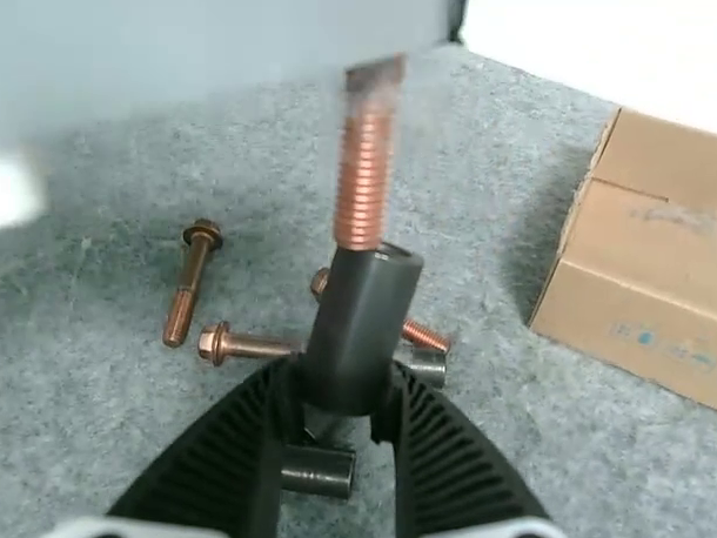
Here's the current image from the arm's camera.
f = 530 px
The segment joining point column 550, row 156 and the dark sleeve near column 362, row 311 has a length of 32.1 centimetres.
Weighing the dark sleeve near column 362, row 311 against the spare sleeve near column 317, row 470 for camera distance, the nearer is the dark sleeve.
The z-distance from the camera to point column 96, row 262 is 29.0 centimetres.
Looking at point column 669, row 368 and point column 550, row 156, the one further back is point column 550, row 156.
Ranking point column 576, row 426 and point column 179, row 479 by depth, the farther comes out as point column 576, row 426.
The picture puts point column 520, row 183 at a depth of 35.8 centimetres.
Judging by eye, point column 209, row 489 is 8.3 centimetres from the camera.
